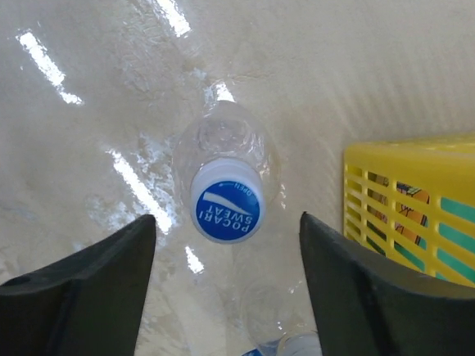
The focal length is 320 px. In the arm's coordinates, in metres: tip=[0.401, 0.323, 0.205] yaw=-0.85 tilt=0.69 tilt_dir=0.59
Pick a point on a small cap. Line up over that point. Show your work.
Small cap: at (228, 203)
Where the gripper would land: (222, 201)
Error right in the picture: about 0.003 m
Error up in the picture: about -0.001 m
Picture right, in the arm's axes = (cos(yaw), sin(yaw)) = (cos(-0.85), sin(-0.85)) = (0.660, -0.751)
Picture up, in the arm's axes = (-sin(yaw), cos(yaw)) = (0.751, 0.660)
Move = error right * picture right + error up * picture up = 0.003 * (0.660, -0.751) + (-0.001) * (0.751, 0.660) = (0.001, -0.003) m
Target = tip + move = (0.401, 0.323) + (0.001, -0.003) = (0.402, 0.320) m
Length of the move = sqrt(0.001^2 + (-0.003)^2) = 0.003 m
Lined up already (within 0.02 m)? 0.003 < 0.02, so yes
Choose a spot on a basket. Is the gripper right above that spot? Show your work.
Basket: at (415, 192)
Where the gripper would land: (222, 201)
Error right in the picture: about 0.132 m
Error up in the picture: about -0.004 m
Picture right, in the arm's axes = (cos(yaw), sin(yaw)) = (cos(-0.85), sin(-0.85)) = (0.660, -0.751)
Picture up, in the arm's axes = (-sin(yaw), cos(yaw)) = (0.751, 0.660)
Move = error right * picture right + error up * picture up = 0.132 * (0.660, -0.751) + (-0.004) * (0.751, 0.660) = (0.084, -0.102) m
Target = tip + move = (0.401, 0.323) + (0.084, -0.102) = (0.485, 0.221) m
Length of the move = sqrt(0.084^2 + (-0.102)^2) = 0.132 m
Lined up (within 0.02 m)? 0.132 >= 0.02, so no
